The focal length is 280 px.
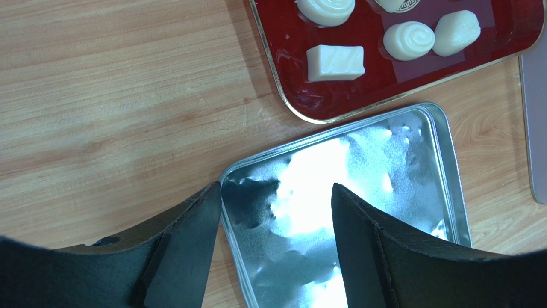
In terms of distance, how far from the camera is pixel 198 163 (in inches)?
6.88

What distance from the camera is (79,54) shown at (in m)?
0.15

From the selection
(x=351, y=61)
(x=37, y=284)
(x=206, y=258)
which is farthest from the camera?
(x=351, y=61)

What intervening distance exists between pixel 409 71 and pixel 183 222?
19.9 centimetres

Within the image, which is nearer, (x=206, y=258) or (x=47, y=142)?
(x=206, y=258)

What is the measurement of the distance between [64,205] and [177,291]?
0.377ft

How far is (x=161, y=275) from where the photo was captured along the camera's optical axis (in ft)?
0.24

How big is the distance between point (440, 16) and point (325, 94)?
0.393ft

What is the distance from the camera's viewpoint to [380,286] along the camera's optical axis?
0.08m

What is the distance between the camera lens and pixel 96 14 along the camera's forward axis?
153mm

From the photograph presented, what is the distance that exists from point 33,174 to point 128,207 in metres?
0.05

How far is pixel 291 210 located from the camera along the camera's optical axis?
19.4 centimetres

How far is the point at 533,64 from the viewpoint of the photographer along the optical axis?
23.8 cm

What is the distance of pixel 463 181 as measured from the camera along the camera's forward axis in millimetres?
239

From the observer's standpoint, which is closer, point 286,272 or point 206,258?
point 206,258

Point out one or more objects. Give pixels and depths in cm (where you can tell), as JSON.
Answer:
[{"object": "tray", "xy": [283, 83], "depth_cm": 17.6}, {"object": "silver lid", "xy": [359, 192]}]

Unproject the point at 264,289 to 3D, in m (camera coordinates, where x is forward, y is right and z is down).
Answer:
(0.192, -0.009, 0.092)

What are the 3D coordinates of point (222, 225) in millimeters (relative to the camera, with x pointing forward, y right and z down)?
(181, -36, 45)
